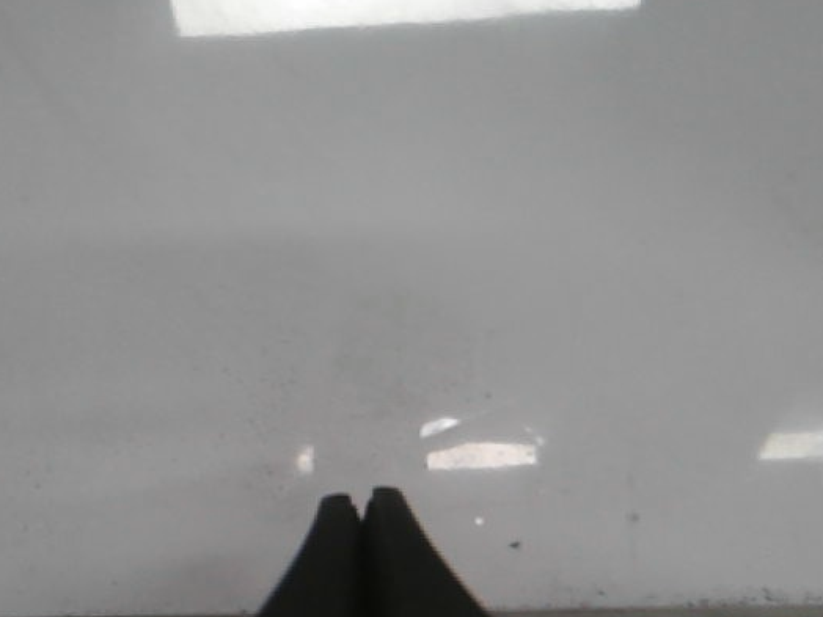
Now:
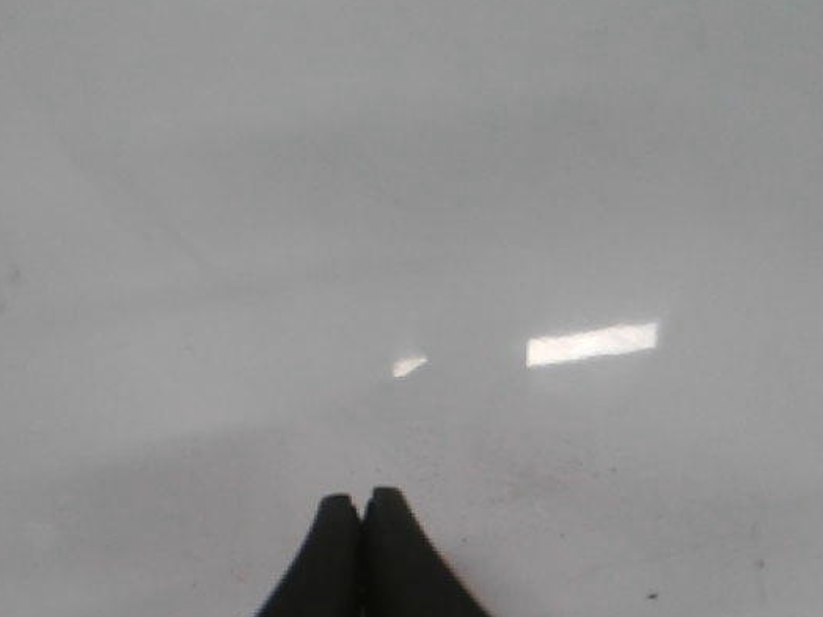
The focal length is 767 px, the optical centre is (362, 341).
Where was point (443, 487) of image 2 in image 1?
[296, 395]
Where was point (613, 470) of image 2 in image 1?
[488, 396]
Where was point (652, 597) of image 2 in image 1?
[514, 546]
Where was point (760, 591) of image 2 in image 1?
[632, 551]
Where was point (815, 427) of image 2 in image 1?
[705, 374]
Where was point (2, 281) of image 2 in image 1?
out of view
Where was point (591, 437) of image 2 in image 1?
[469, 356]
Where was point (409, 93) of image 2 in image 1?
out of view
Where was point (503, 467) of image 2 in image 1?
[367, 379]
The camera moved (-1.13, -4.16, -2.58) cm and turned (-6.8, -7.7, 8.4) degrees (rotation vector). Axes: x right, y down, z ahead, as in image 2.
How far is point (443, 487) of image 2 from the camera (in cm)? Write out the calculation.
Same point in image 1: (296, 395)
Lens distortion: small
Without the rotation = (296, 395) rotated by (6.8, 7.7, -8.4) degrees = (401, 306)
Parallax in y = 306 - 487 = -181 px
Pixels from centre = 306 - 341 = -35 px
Depth = (focal length * move down - pixels from centre * move ahead) / parallax = (767 * (-4.16) - (-35) * (-2.58)) / (-181) = (-3190.72 - 90.3) / (-181) = -3281.02 / (-181) = 18.1 cm
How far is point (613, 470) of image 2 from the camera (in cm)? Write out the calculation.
Same point in image 1: (488, 396)
Lens distortion: small
Without the rotation = (488, 396) rotated by (6.8, 7.7, -8.4) degrees = (597, 278)
Parallax in y = 278 - 470 = -192 px
Pixels from centre = 278 - 341 = -63 px
Depth = (focal length * move down - pixels from centre * move ahead) / parallax = (767 * (-4.16) - (-63) * (-2.58)) / (-192) = (-3190.72 - 162.54) / (-192) = -3353.26 / (-192) = 17.5 cm
